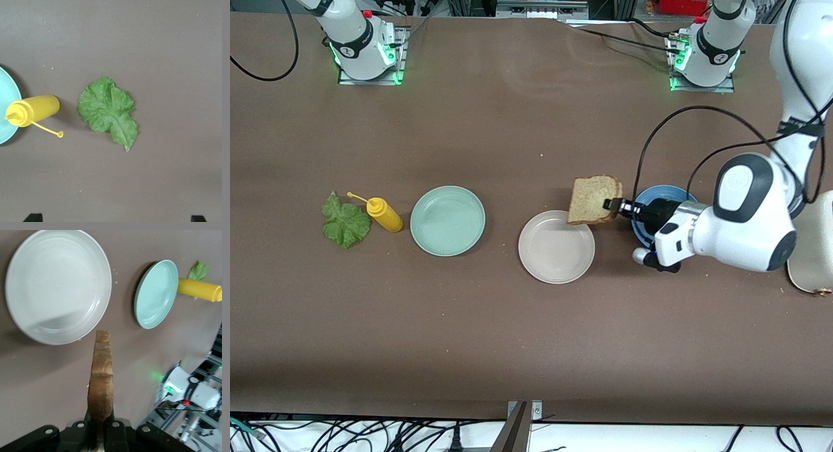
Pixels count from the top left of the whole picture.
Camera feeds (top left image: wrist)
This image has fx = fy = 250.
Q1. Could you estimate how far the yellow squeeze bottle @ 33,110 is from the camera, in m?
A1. Roughly 0.464 meters

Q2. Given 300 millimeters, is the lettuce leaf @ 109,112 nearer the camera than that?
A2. No

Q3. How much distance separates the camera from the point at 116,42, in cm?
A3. Roughly 54.7 centimeters

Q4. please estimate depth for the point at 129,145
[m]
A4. Roughly 0.569 meters

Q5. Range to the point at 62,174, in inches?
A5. Roughly 24.1 inches

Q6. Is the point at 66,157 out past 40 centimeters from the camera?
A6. Yes

